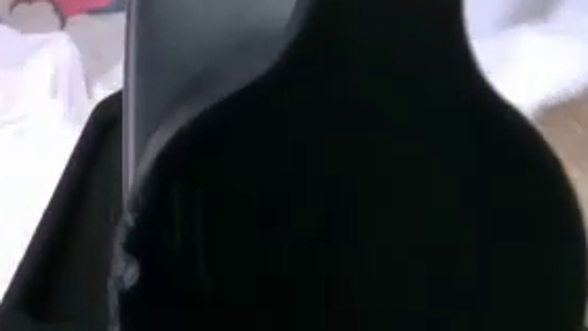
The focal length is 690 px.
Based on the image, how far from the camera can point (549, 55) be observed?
21.7 centimetres

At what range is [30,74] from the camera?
245 millimetres

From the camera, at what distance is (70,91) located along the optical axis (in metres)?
0.249

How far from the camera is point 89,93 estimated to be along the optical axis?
0.830 feet

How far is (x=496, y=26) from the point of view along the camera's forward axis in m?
0.255

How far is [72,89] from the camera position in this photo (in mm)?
250

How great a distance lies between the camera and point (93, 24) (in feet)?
0.890
